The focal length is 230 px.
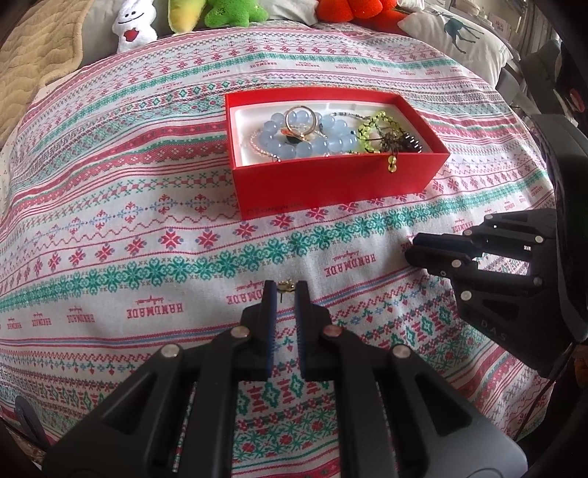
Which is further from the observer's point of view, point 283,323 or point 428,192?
point 428,192

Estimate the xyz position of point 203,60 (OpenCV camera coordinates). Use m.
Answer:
(-0.129, -0.275, 0.269)

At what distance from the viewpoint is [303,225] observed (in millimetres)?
172

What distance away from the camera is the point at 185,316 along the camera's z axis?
13.0 centimetres

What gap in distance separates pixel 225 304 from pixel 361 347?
98 millimetres

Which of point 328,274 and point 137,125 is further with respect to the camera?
point 137,125

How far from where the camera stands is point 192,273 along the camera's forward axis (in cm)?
14.3

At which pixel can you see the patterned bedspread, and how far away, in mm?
(110,206), 149 mm

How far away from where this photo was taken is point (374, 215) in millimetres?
178

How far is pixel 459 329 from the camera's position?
5.03 inches

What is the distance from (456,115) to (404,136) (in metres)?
0.294

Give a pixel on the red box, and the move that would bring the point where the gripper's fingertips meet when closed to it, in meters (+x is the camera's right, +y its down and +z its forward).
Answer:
(331, 184), offset (0.034, -0.069, 0.027)

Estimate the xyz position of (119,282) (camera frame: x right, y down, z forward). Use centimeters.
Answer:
(-11.4, 3.4, 12.4)

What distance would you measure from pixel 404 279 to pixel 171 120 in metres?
0.270

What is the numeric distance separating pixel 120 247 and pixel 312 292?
145mm

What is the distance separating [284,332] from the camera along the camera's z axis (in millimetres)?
136

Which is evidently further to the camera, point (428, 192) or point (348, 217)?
point (428, 192)

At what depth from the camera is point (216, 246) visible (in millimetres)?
159

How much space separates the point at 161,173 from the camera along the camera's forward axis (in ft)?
0.591
